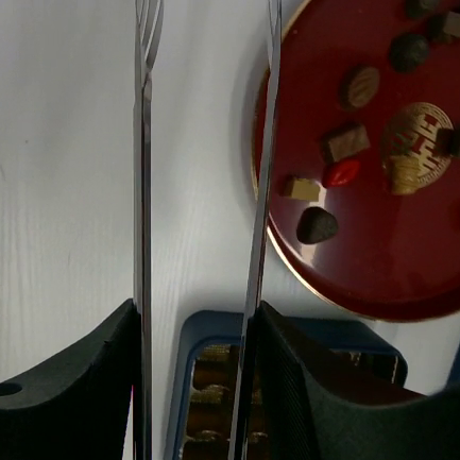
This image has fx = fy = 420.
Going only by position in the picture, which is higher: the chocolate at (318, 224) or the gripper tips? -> the chocolate at (318, 224)
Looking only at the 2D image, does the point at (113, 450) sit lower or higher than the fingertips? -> lower
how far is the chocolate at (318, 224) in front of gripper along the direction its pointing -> ~6.1 in
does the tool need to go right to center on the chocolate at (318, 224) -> yes
